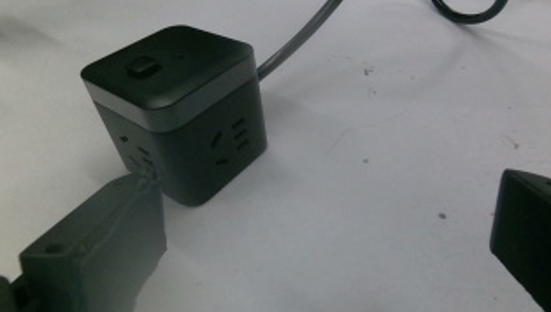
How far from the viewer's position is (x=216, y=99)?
0.525 feet

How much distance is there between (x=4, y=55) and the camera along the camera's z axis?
33.0cm

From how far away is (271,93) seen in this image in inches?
9.68

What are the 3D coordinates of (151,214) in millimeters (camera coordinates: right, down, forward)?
(-28, 13, 87)

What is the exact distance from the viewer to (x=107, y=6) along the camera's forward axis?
394 millimetres

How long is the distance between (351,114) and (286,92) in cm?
4.8

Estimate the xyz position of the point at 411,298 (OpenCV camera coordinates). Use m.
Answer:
(0.050, 0.052, 0.136)

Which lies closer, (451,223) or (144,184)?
(144,184)

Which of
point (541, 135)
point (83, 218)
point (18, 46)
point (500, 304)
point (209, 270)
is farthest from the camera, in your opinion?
point (18, 46)

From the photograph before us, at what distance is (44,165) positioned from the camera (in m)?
0.217

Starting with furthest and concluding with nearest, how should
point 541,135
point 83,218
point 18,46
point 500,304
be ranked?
1. point 18,46
2. point 541,135
3. point 500,304
4. point 83,218

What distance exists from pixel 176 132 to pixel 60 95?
0.167 m

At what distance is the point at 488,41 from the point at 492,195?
0.505 feet

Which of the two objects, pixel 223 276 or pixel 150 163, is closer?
pixel 223 276

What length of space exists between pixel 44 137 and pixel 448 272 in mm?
233

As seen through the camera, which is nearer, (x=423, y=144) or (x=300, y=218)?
(x=300, y=218)

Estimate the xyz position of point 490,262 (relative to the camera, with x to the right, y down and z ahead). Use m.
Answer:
(0.083, 0.041, 0.143)

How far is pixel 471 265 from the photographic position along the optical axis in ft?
0.470

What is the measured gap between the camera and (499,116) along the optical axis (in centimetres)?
20.6

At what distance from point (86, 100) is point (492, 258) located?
255mm

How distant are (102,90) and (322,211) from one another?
106 millimetres

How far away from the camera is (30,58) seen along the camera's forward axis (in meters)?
0.321

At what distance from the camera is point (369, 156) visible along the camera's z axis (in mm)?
193
